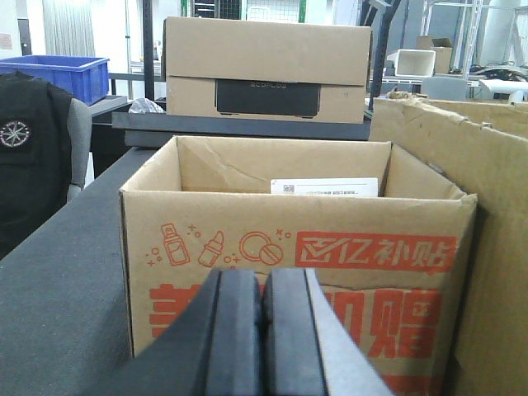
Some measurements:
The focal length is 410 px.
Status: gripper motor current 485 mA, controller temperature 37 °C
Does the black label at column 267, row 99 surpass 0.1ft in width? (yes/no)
yes
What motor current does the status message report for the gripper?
The gripper motor current is 485 mA.
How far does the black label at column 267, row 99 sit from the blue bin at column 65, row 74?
3ft
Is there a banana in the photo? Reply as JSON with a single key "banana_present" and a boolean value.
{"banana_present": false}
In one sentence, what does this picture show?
An open cardboard box with red printing sits on a dark surface, with dark gripper fingers in front of it and more cardboard boxes around it.
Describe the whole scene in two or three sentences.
An open cardboard box with red drawings and Chinese characters stands on a dark surface, with a white label visible inside it. Dark gripper fingers reach up from the bottom of the view, and another cardboard box stands at the right. Behind are another cardboard box, a blue bin and a dark fabric item with a round white emblem, with bright windows in the background.
